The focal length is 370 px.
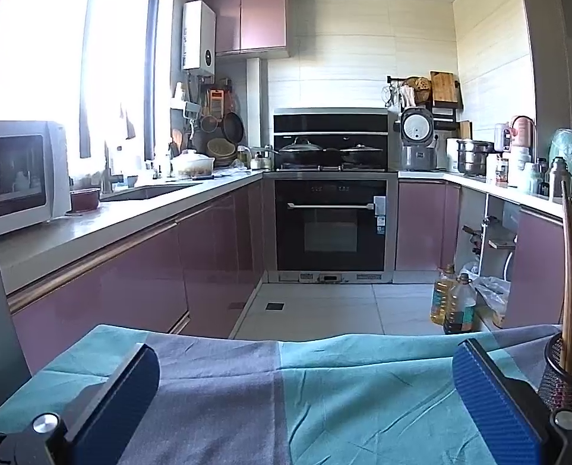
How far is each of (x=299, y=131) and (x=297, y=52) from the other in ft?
2.278

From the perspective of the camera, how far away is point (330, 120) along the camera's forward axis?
2723 millimetres

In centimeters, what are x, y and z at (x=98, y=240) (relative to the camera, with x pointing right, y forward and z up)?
(-40.0, 70.7, -1.4)

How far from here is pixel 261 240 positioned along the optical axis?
8.228 feet

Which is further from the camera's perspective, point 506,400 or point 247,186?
point 247,186

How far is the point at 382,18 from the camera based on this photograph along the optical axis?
258.1 centimetres

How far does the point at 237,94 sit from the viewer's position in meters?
2.844

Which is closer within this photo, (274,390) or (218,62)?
(274,390)

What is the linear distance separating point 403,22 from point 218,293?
2.566m

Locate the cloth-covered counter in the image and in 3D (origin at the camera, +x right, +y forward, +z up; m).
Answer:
(360, 451), at (0.057, 0.248, -0.173)

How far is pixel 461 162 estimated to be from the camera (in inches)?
82.48

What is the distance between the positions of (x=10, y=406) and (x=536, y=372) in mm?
553

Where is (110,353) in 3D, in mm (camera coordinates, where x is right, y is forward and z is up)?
(-214, 390, -144)

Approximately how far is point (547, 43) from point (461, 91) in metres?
1.197

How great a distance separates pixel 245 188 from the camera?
6.950 ft

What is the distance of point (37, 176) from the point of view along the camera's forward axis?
709mm

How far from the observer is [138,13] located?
6.319ft
